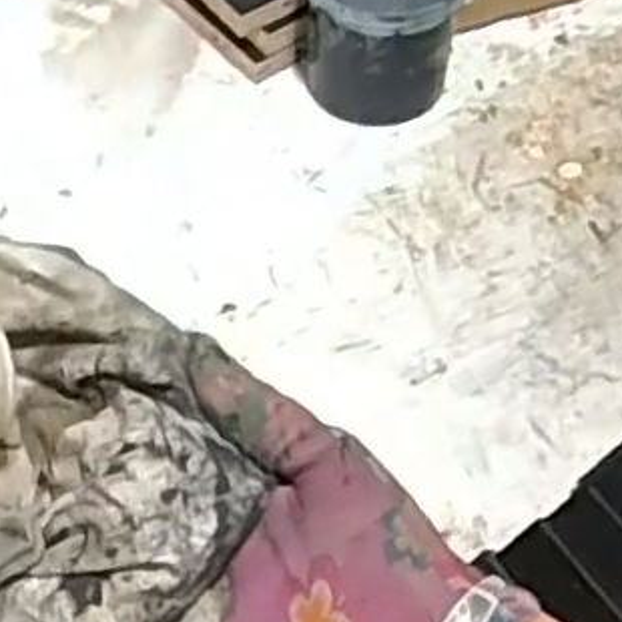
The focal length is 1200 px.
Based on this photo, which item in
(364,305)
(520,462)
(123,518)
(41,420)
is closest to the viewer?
(123,518)

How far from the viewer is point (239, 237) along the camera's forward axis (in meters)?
0.636

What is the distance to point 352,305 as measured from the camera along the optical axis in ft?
2.006

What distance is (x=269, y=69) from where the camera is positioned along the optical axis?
711 mm

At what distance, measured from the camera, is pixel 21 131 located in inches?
26.87

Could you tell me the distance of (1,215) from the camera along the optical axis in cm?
64.7

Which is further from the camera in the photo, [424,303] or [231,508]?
[424,303]

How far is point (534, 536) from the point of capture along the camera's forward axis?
46.2 cm

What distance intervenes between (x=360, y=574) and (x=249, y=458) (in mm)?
56

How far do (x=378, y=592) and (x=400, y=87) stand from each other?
376mm

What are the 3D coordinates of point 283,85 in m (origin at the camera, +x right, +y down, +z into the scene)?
(-0.017, -0.130, 0.710)

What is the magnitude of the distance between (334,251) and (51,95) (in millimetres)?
199

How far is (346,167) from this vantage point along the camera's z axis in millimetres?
671

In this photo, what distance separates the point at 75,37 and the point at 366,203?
221 millimetres

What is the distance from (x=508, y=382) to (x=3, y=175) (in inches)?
11.78

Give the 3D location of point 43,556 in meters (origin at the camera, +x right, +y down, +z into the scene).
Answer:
(-0.084, 0.077, 0.366)

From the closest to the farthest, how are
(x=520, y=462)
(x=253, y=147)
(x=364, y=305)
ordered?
(x=520, y=462) < (x=364, y=305) < (x=253, y=147)

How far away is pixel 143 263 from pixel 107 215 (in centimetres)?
4.0

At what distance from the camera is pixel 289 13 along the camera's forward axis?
2.284 feet

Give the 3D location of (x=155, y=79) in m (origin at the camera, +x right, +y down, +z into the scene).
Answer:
(-0.092, -0.135, 0.710)

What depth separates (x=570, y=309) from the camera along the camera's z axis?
2.018 feet

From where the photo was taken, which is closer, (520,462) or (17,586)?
(17,586)

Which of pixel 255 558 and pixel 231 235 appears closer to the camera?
pixel 255 558
